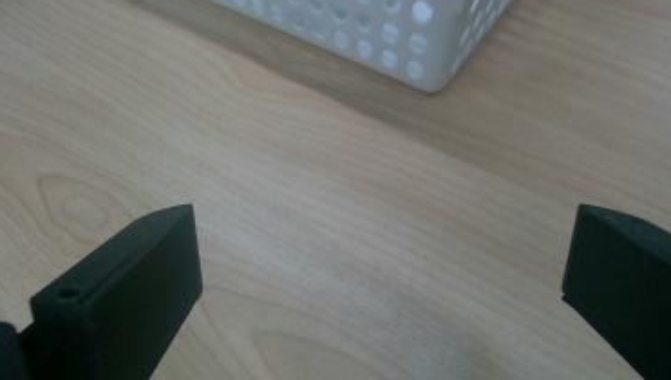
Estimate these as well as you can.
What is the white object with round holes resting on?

A light wood-grain surface.

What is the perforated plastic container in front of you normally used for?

It is normally used for holding and organizing small items.

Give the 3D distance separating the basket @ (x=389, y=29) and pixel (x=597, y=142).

10.8 cm

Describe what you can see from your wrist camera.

A light wood-grain surface fills most of the view, with the corner of a white plastic basket with round holes at the top. Your two dark gripper fingers are open at the left and right edges, and there is nothing between them but the bare surface.

